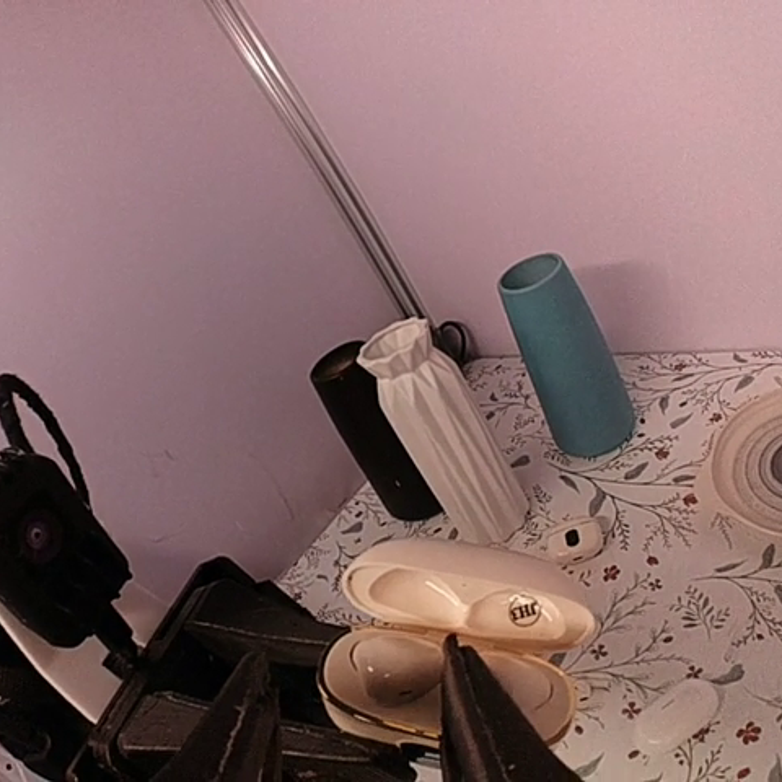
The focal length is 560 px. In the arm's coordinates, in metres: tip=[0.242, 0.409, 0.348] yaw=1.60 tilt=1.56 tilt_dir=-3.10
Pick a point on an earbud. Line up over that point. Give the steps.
Earbud: pixel (399, 668)
Going straight down, the gripper lands at: (380, 690)
Offset right in the picture ≈ 0.004 m
Offset up in the picture ≈ 0.003 m
Picture right, in the arm's axes = (cos(yaw), sin(yaw)) = (cos(1.60), sin(1.60)) = (-0.029, 1.000)
Picture up, in the arm's axes = (-sin(yaw), cos(yaw)) = (-1.000, -0.029)
Move = offset right × picture right + offset up × picture up = 0.004 × (-0.029, 1.000) + 0.003 × (-1.000, -0.029) = (-0.003, 0.004) m
Target = tip + move = (0.242, 0.409) + (-0.003, 0.004) = (0.239, 0.413) m
Length of the move = √((-0.003)² + 0.004²) = 0.005 m
Lined up before the move (within 0.02 m)? 0.005 < 0.02, so yes
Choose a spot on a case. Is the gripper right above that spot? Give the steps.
Case: pixel (510, 606)
Going straight down, the gripper lands at: (380, 690)
Offset right in the picture ≈ 0.028 m
Offset up in the picture ≈ 0.009 m
Picture right, in the arm's axes = (cos(yaw), sin(yaw)) = (cos(1.60), sin(1.60)) = (-0.029, 1.000)
Picture up, in the arm's axes = (-sin(yaw), cos(yaw)) = (-1.000, -0.029)
Move = offset right × picture right + offset up × picture up = 0.028 × (-0.029, 1.000) + 0.009 × (-1.000, -0.029) = (-0.010, 0.028) m
Target = tip + move = (0.242, 0.409) + (-0.010, 0.028) = (0.232, 0.437) m
Length of the move = √((-0.010)² + 0.028²) = 0.030 m
Lined up (within 0.02 m)? 0.030 ≥ 0.02, so no
